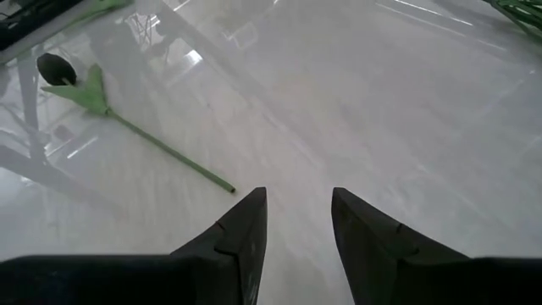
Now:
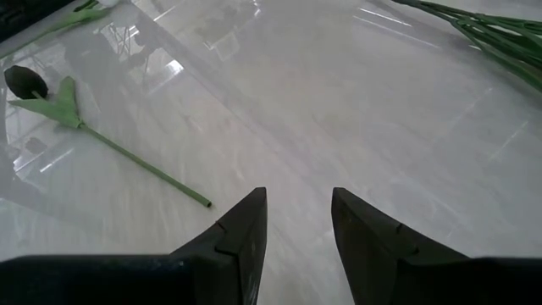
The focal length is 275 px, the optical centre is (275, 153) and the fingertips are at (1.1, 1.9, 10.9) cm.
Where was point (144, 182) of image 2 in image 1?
[169, 167]
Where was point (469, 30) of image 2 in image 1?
[512, 12]
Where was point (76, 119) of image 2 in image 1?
[103, 106]
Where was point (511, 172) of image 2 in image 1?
out of view
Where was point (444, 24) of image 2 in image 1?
[483, 7]
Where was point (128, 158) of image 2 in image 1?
[153, 144]
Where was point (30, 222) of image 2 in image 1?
[60, 205]
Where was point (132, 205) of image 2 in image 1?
[157, 189]
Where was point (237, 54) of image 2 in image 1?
[256, 43]
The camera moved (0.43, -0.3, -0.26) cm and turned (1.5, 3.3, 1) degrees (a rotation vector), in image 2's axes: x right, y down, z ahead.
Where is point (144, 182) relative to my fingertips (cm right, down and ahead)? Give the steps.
In image 1: (169, 167)
Lens distortion: small
Corrected for the turn = (169, 167) rotated by (-1.5, -3.3, -1) degrees = (150, 177)
Shift in x = 150 - 144 = 6 px, too small to triangulate
Depth: about 20.7 cm
Right of the camera = (x - centre x) * depth / focal length = (144 - 275) * 20.7 / 275 = -9.9 cm
Down from the camera = (y - centre y) * depth / focal length = (182 - 153) * 20.7 / 275 = 2.2 cm
Offset = (right, down, depth) - fingertips = (-9.9, 2.2, 20.7) - (1.1, 1.9, 10.9) = (-11.0, 0.3, 9.8) cm
Is that point where the fingertips would close? no
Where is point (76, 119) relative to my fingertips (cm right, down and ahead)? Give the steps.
In image 1: (103, 106)
Lens distortion: small
Corrected for the turn = (103, 106) rotated by (-1.5, -3.3, -1) degrees = (80, 115)
Shift in x = 80 - 76 = 4 px, too small to triangulate
Depth: about 26.6 cm
Right of the camera: about -19.5 cm
Down from the camera: about -3.3 cm
Offset = (right, down, depth) - fingertips = (-19.5, -3.3, 26.6) - (1.1, 1.9, 10.9) = (-20.6, -5.2, 15.7) cm
Is that point where the fingertips would close? no
